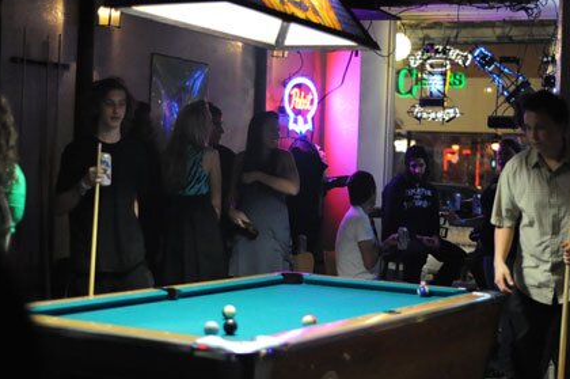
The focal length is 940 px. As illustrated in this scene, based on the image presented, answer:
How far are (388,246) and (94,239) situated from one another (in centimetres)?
325

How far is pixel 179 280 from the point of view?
6.01 metres

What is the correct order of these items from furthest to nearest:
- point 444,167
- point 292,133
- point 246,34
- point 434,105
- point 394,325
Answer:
point 444,167, point 434,105, point 292,133, point 246,34, point 394,325

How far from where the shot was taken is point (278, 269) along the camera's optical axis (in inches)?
254

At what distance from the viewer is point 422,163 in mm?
7410

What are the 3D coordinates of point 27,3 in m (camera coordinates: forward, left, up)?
(6.25, 1.68, 1.22)

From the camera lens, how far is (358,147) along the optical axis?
1112cm

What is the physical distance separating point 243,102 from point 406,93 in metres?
5.66

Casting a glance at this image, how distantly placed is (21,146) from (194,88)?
2505 millimetres

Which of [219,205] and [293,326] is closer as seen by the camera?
[293,326]

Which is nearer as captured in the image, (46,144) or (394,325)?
(394,325)

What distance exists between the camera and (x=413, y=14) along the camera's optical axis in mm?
11107

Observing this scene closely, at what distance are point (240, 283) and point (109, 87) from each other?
1480 mm

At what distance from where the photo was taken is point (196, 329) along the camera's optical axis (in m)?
3.43

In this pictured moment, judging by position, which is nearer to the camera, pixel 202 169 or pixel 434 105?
pixel 202 169

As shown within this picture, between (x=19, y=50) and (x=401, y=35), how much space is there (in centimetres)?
618

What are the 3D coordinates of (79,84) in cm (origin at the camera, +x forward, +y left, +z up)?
(664, 143, 73)

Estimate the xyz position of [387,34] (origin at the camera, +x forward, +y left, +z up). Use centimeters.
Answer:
(1134, -124, 187)

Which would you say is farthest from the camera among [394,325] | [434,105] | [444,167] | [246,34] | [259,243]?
[444,167]

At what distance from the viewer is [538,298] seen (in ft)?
15.5

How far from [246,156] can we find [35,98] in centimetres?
145

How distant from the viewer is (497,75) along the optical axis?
12.4 meters

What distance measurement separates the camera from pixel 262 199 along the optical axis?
6.44 metres
